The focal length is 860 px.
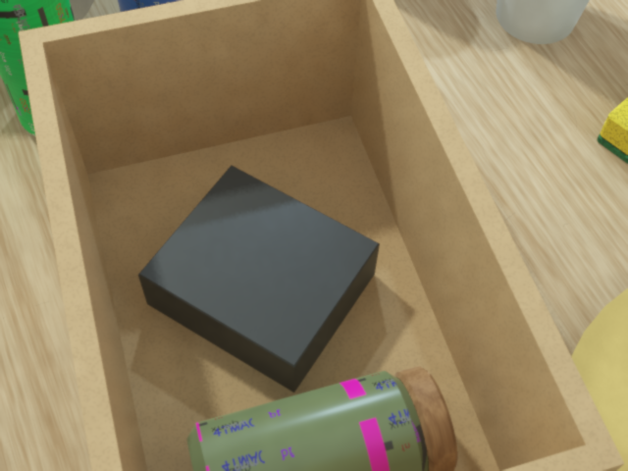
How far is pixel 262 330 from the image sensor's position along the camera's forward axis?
0.452 m

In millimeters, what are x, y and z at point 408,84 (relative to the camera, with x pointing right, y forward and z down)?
(49, 446, -78)

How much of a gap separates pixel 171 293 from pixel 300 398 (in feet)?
0.319

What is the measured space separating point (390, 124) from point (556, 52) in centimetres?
19.2

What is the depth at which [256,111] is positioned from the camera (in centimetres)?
54.6

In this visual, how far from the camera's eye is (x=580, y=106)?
0.591 meters

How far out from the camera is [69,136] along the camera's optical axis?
1.549ft

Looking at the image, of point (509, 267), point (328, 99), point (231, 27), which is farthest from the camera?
point (328, 99)

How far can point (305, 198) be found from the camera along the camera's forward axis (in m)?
0.542

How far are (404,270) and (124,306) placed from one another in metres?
0.167

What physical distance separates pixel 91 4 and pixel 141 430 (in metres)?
0.333

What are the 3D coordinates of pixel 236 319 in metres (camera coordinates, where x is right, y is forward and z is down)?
(-0.041, 0.455, 0.045)

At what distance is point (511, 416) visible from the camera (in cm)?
41.5

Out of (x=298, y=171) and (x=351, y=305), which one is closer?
(x=351, y=305)

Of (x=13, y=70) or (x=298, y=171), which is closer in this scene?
(x=13, y=70)

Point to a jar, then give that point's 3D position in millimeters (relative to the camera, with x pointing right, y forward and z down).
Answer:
(336, 430), at (10, 399, 91)

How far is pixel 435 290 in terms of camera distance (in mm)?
487

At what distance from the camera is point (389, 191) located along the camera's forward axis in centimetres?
53.2
